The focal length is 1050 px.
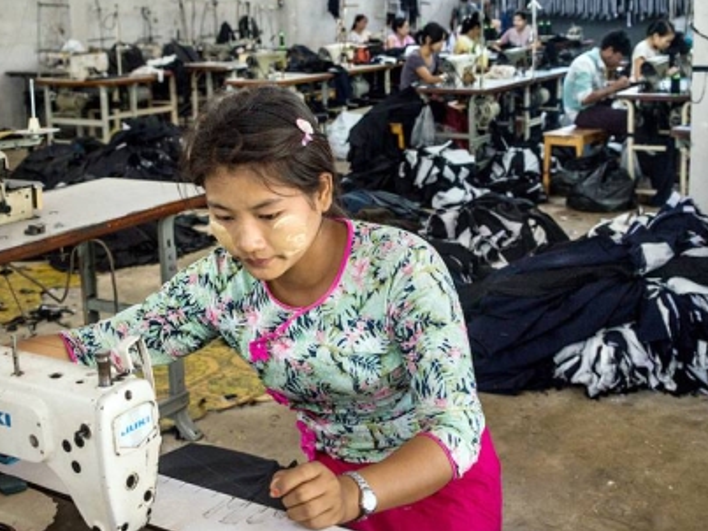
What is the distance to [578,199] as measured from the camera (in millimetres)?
6348

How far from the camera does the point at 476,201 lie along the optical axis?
5151mm

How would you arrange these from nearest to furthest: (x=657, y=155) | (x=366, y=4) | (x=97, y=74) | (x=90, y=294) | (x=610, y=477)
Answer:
(x=610, y=477)
(x=90, y=294)
(x=657, y=155)
(x=97, y=74)
(x=366, y=4)

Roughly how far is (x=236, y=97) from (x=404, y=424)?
0.55 m

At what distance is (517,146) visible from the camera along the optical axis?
24.1ft

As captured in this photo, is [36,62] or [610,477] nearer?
[610,477]

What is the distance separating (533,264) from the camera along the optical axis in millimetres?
3839

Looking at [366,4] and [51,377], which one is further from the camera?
[366,4]

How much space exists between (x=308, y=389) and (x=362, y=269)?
201 mm

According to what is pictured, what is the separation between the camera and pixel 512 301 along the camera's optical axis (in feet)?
12.2

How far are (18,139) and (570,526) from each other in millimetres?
1783

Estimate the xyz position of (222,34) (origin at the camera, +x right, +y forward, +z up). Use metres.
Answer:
(-1.41, 11.27, 2.47)

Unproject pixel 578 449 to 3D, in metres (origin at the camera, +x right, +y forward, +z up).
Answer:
(0.67, 3.12, -0.55)

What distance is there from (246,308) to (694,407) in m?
2.22

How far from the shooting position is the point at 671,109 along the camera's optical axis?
6.34 meters

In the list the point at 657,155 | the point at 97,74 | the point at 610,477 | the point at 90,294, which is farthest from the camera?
the point at 97,74

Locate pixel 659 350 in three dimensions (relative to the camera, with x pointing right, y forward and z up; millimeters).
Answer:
(1032, 3514, -288)

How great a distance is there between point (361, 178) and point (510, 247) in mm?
2077

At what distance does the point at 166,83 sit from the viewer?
387 inches

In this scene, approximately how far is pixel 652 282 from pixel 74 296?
2.64 metres

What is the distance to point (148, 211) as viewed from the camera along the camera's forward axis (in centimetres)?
305

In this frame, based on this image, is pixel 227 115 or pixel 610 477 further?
pixel 610 477

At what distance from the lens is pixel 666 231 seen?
3.89 meters
